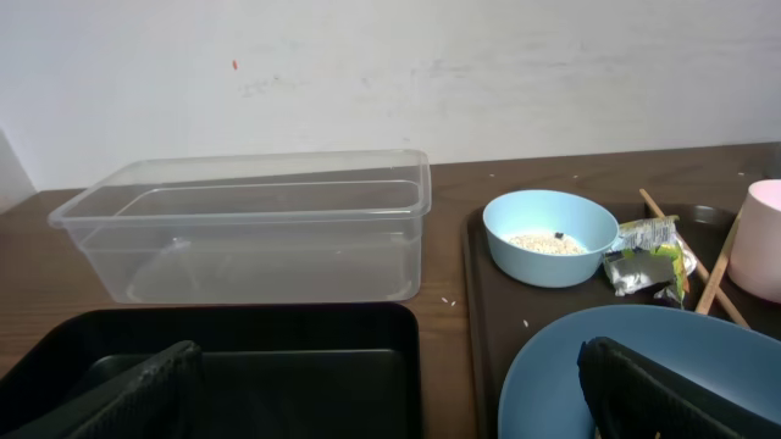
### gap between jaw tips and the bowl at (527,211) (cm)?
Roughly 35.6 centimeters

### gap between jaw tips and the brown serving tray at (508,303) (cm)?
Roughly 27.3 centimeters

### gap between jaw tips and the blue plate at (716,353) (cm)?
Roughly 26.2 centimeters

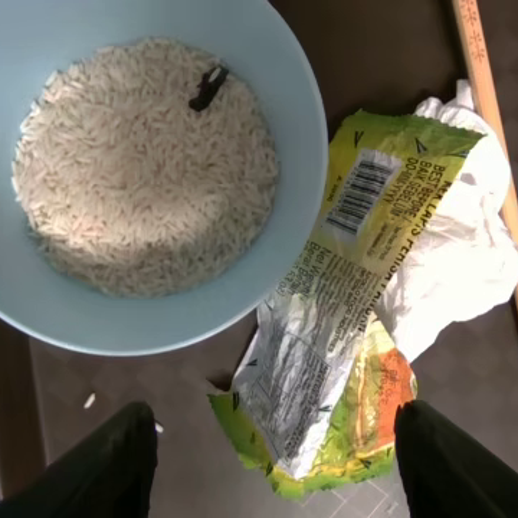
### gap between jaw tips and the bowl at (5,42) (cm)?
Roughly 14.2 centimeters

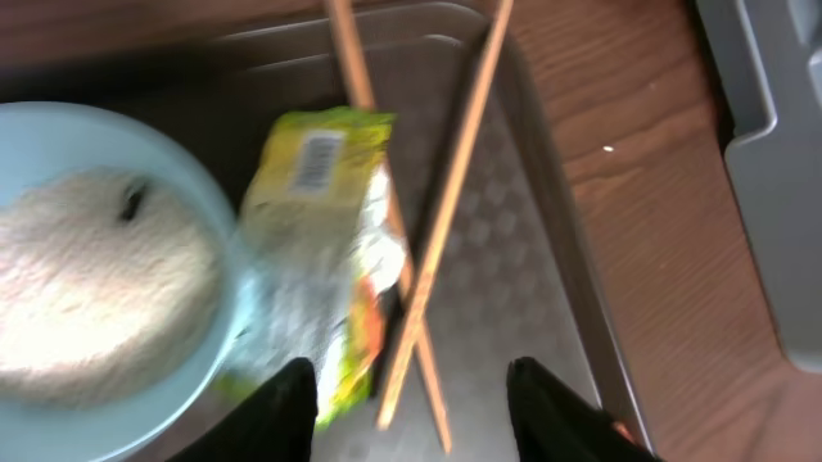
### gap between jaw tips and the brown serving tray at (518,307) (cm)?
Roughly 14.8 centimeters

